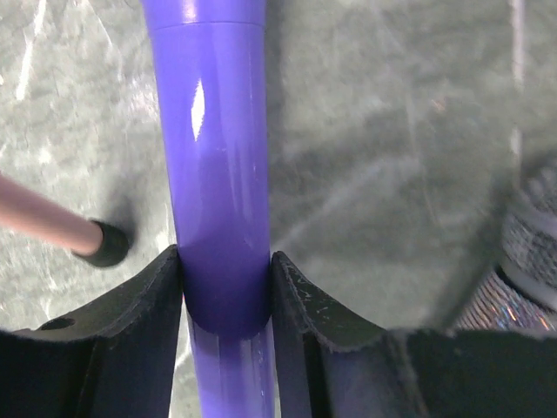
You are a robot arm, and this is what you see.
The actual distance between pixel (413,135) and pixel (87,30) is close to 134 mm.
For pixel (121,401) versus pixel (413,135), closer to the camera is pixel (121,401).
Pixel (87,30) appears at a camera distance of 143 mm.
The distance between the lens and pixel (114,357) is 64 mm.
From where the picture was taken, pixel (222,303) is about 126 mm away.
